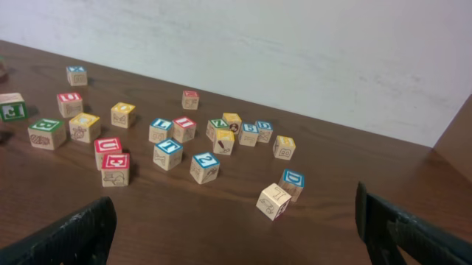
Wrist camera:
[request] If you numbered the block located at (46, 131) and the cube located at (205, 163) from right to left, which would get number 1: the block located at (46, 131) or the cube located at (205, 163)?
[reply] The cube
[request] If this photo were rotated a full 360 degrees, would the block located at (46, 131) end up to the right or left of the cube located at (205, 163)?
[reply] Left
